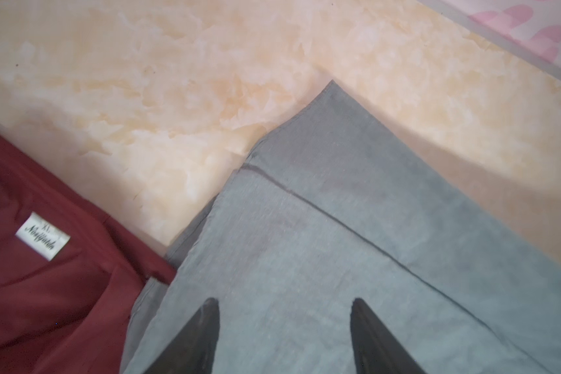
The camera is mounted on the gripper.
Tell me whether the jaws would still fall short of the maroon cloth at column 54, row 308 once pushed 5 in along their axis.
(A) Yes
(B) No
B
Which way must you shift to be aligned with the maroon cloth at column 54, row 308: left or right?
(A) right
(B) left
B
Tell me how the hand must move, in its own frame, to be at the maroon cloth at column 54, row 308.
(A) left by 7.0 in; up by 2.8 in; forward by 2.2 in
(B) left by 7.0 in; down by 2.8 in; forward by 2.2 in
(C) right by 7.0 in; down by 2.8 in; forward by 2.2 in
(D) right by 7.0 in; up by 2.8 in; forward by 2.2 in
B
